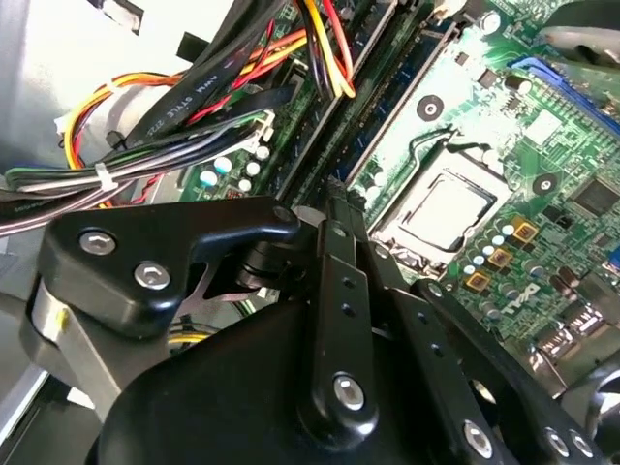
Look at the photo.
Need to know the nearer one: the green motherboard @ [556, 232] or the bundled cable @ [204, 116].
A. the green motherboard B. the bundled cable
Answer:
B. the bundled cable
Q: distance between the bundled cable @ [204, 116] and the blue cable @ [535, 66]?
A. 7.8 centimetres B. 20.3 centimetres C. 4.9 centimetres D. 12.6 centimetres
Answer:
D. 12.6 centimetres
